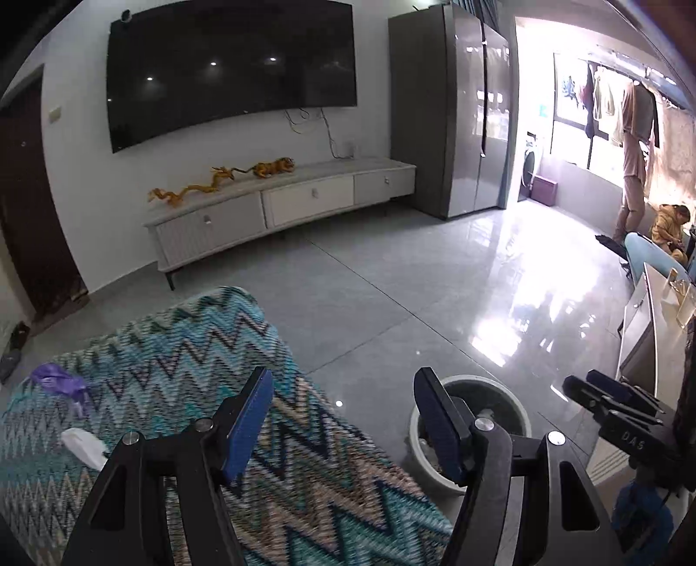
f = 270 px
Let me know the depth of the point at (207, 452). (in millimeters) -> 61 mm
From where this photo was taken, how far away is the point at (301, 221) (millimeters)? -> 1535 mm
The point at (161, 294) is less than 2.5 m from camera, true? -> yep
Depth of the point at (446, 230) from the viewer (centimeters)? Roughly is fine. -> 172 cm
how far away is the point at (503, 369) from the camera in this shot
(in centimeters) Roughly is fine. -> 80 cm
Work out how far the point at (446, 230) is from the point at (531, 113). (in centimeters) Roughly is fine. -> 202 cm
